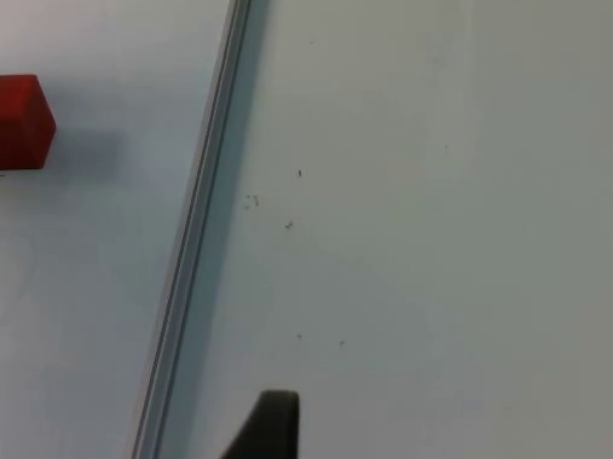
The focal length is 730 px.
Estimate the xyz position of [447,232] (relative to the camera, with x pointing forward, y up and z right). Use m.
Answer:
(0.492, -0.002, 0.095)

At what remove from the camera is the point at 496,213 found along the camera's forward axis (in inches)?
19.72

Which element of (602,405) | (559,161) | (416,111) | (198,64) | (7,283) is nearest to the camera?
(602,405)

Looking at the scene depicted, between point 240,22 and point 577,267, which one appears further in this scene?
point 240,22

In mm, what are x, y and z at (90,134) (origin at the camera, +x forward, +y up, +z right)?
(573, 72, -165)

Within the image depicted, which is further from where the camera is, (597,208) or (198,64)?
(198,64)

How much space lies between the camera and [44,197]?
53.0 cm

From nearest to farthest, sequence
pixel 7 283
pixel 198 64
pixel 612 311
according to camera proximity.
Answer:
1. pixel 612 311
2. pixel 7 283
3. pixel 198 64

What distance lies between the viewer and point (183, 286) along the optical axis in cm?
47.0

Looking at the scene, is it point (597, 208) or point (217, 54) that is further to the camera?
point (217, 54)

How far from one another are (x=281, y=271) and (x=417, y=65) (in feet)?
0.792

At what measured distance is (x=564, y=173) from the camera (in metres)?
0.522

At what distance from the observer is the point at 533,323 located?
0.440m

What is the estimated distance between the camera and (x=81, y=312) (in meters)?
0.460

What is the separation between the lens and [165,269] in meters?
0.478

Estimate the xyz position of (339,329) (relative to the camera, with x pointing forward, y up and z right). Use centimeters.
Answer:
(44.6, -6.1, 2.0)

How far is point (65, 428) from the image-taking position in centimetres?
40.9

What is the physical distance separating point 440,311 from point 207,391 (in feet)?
0.487

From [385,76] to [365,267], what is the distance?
0.204m

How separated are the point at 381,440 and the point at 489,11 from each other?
0.428 metres

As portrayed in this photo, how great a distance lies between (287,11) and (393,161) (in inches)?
8.82

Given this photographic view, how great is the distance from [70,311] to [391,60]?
0.334 metres

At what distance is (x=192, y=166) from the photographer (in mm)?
542
